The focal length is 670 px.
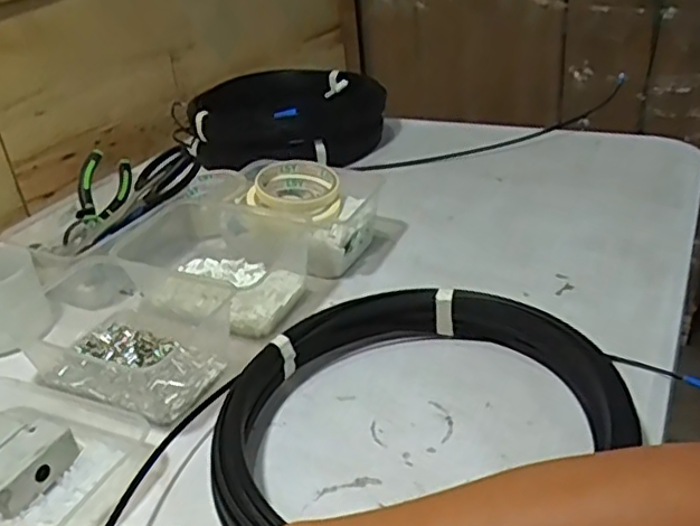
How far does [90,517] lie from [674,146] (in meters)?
0.799

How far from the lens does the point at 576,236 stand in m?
0.705

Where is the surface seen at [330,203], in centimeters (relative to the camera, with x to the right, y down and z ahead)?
(-2.0, -6.2, 69.6)

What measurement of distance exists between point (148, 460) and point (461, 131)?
0.701 m

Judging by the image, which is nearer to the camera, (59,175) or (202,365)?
(202,365)

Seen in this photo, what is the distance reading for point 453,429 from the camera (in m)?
0.486

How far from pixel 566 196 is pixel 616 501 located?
551mm

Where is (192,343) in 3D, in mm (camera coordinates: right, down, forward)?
(-145, 74, 621)

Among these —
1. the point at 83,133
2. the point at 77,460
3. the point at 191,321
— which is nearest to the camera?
the point at 77,460

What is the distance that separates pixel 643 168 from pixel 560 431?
0.474m

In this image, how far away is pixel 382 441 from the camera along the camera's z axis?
1.597ft

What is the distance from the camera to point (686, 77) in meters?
1.395

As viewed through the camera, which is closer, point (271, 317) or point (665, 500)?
point (665, 500)

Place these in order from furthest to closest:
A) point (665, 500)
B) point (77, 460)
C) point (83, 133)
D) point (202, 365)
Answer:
1. point (83, 133)
2. point (202, 365)
3. point (77, 460)
4. point (665, 500)

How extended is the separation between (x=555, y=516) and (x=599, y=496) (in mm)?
22

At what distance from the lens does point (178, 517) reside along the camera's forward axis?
0.451 meters

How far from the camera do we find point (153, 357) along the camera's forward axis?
1.926ft

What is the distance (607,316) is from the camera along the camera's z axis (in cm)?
59.4

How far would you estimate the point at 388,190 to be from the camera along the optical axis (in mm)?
801

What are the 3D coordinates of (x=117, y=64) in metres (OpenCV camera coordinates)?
(-0.373, -0.319, 1.085)

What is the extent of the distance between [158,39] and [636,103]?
3.320 ft

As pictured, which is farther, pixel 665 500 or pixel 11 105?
pixel 11 105

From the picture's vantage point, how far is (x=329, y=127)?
94.5 centimetres
